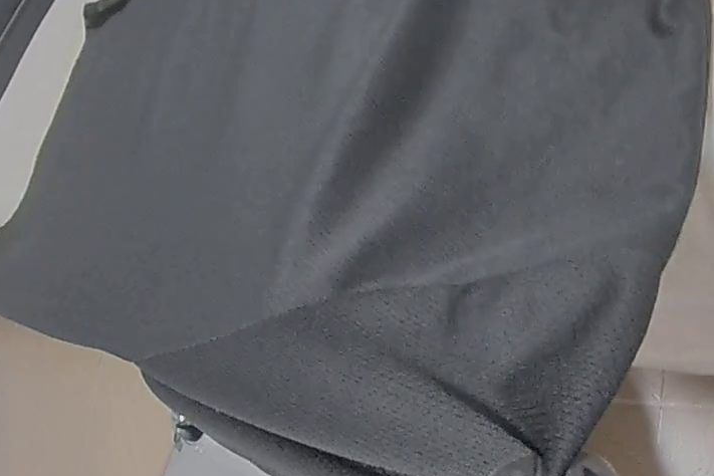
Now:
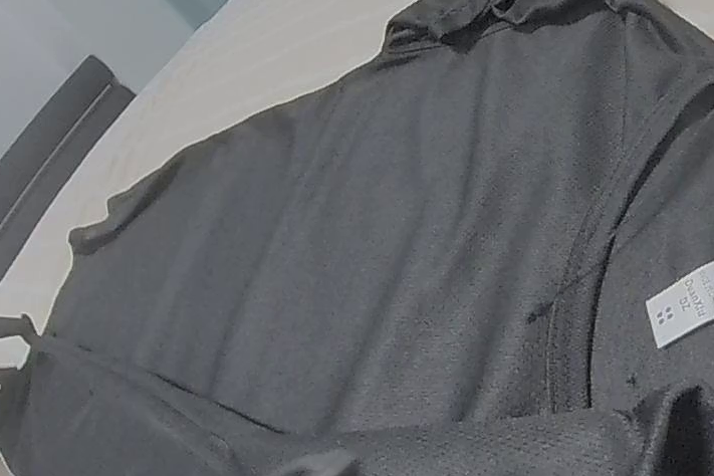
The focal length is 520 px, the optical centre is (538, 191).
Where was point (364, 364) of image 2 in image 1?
out of view
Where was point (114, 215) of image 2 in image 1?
out of view
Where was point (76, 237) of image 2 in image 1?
[89, 11]
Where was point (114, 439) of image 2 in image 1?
[165, 92]
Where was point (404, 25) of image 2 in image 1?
out of view
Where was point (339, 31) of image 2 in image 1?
out of view
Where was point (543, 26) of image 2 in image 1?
out of view
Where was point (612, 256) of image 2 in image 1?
out of view
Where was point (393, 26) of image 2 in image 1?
out of view
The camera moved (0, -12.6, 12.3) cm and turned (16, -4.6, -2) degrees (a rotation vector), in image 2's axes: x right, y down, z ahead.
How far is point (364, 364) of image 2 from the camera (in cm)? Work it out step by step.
Match in image 1: out of view, so can't triangulate
Depth ~ 18.8 cm
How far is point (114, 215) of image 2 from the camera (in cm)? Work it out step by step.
Match in image 1: out of view, so can't triangulate
Depth ~ 43.3 cm
